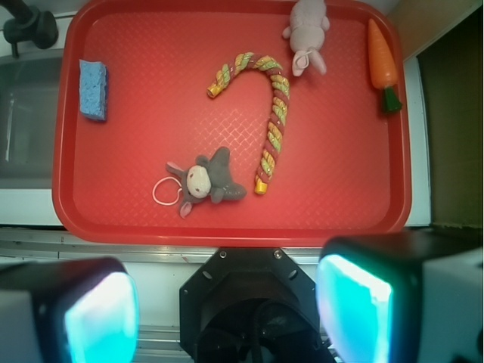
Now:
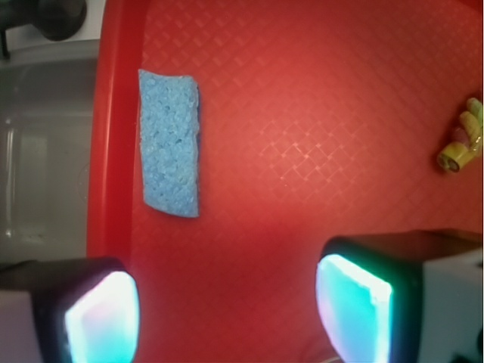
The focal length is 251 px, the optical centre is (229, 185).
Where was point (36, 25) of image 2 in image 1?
[33, 41]
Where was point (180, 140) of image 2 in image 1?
[95, 86]
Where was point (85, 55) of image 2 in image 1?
[57, 55]
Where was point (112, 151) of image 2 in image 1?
[68, 94]
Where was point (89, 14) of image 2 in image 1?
[59, 36]
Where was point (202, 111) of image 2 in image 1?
[108, 77]
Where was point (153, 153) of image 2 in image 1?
[84, 91]
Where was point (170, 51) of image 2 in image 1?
[96, 52]
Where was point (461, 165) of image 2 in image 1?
[214, 94]
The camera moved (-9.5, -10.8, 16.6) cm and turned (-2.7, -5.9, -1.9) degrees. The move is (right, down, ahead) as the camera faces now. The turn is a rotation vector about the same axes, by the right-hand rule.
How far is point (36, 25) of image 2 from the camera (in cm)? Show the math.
In image 1: (33, 41)
Lens distortion: too large to triangulate
Depth by eye ≈ 13.6 cm
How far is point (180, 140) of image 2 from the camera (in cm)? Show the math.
In image 1: (95, 86)
Lens distortion: too large to triangulate
Depth by eye ≈ 11.2 cm
